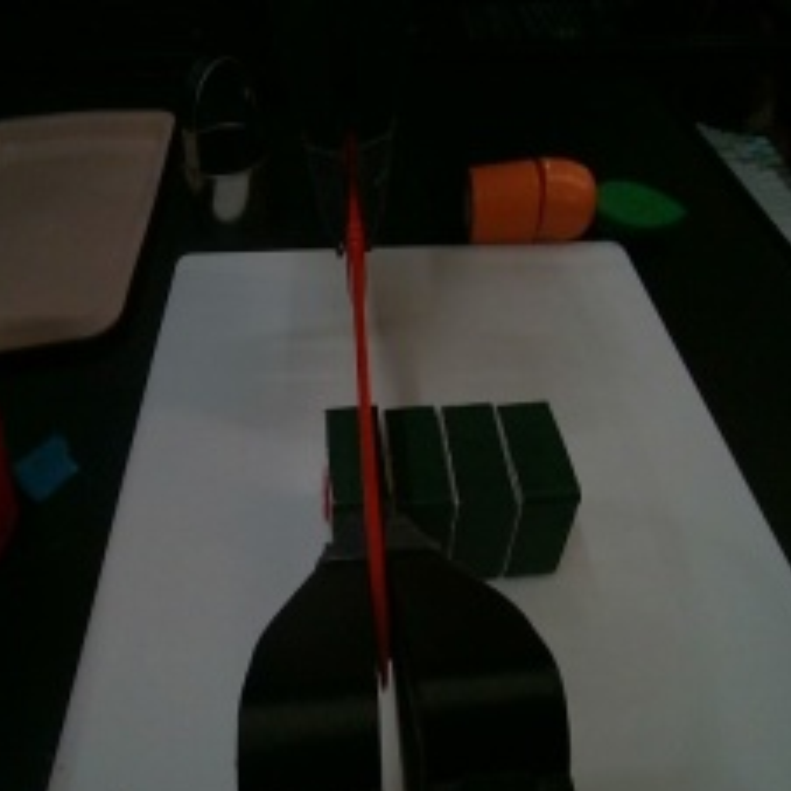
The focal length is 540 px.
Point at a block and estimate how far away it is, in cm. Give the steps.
Location: (547, 491)
Opposite edges: (519, 490), (579, 487)
Size in pixels = √((579 − 519)² + (490 − 487)²) = 60 px
Physical size ≈ 2.0 cm
Distance = focal length × physical size / size in pixels = 540 × 2.0 / 60 = 18.0 cm
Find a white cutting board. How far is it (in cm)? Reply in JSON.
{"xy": [673, 617], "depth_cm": 19.6}
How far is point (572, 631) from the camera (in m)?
0.193
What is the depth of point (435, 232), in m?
0.347
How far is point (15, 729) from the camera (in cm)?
17.5
